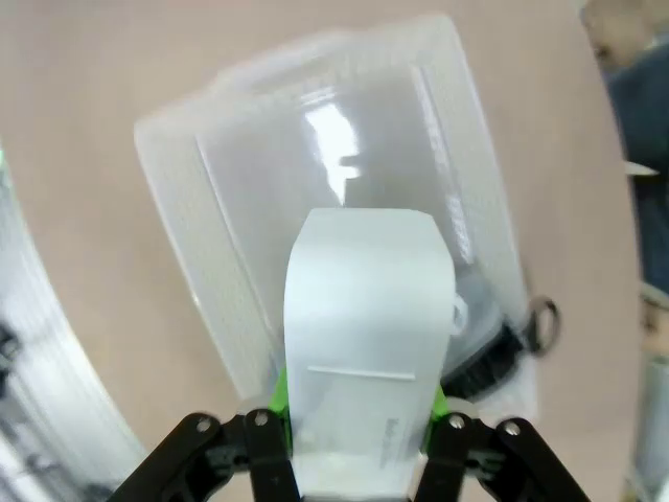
[request] Depth of the surface at (107, 180) from the viewer?
[reply] ~0.302 metres
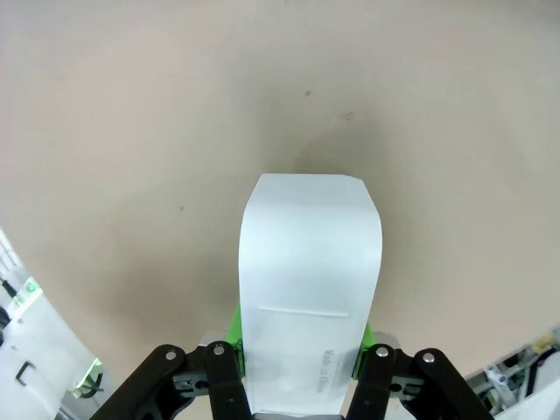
[request] Depth of the surface at (288, 102) from the viewer?
[reply] ~0.166 metres
